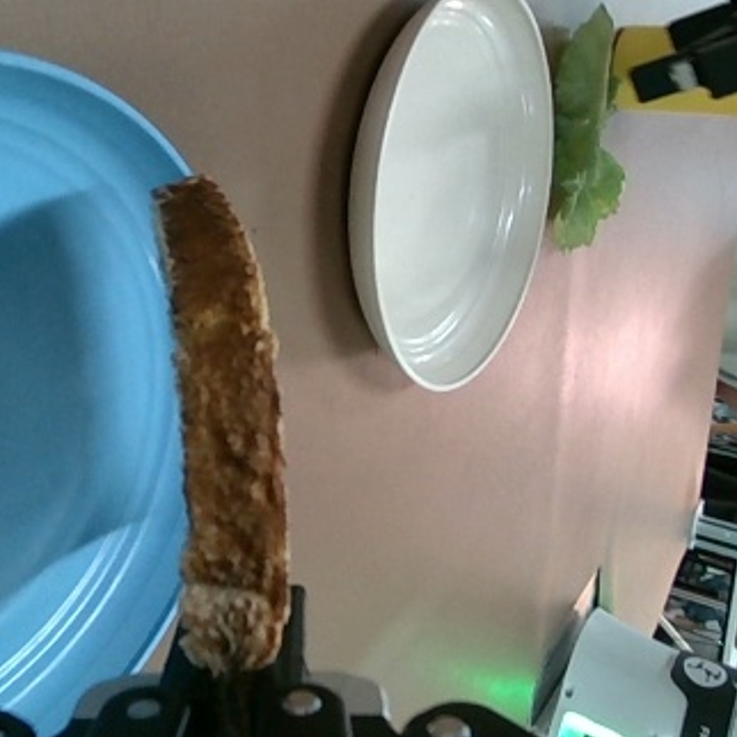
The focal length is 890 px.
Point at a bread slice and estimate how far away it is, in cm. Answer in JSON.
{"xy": [236, 555], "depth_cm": 12.3}
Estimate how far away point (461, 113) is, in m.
0.45
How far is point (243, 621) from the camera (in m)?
0.12
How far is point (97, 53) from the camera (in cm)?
25.9
